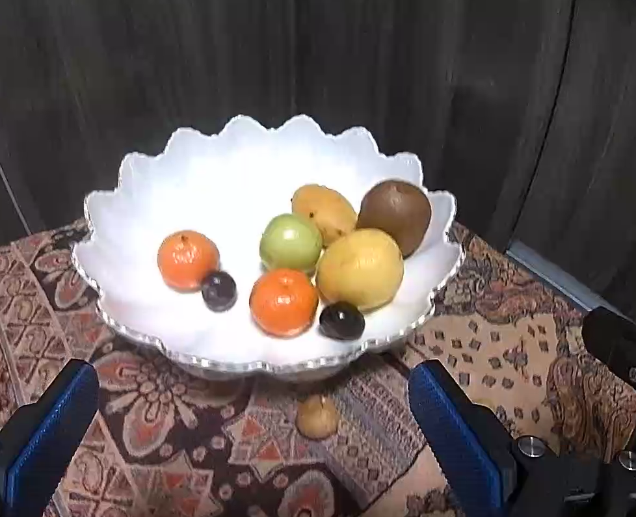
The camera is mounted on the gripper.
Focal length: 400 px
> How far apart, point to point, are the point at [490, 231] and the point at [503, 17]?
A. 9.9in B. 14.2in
A. 9.9in
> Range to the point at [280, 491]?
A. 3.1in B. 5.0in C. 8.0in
C. 8.0in
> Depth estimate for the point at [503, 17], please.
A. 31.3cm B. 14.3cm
A. 31.3cm
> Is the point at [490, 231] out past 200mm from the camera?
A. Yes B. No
A. Yes
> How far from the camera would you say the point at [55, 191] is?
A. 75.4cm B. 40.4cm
B. 40.4cm
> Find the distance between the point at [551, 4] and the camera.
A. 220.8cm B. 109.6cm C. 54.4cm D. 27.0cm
D. 27.0cm
